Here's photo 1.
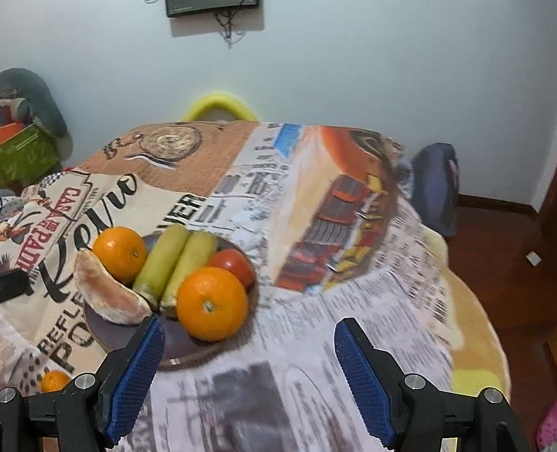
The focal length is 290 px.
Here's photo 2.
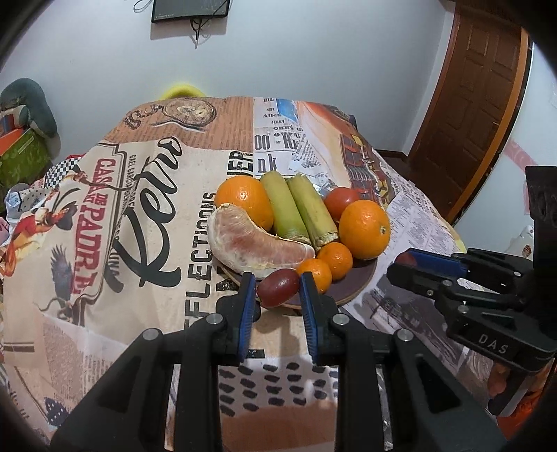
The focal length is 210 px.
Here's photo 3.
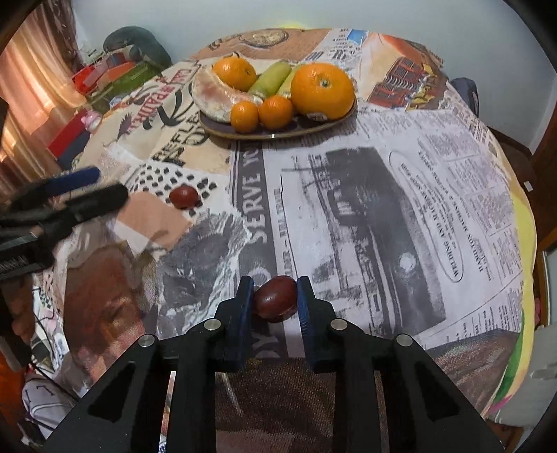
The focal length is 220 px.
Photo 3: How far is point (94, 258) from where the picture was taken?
153 millimetres
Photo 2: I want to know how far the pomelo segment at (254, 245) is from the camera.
183 millimetres
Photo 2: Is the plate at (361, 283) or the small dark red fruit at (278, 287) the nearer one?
The small dark red fruit
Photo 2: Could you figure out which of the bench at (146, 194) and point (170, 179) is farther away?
Point (170, 179)
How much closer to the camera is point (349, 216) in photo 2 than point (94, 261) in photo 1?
49 millimetres
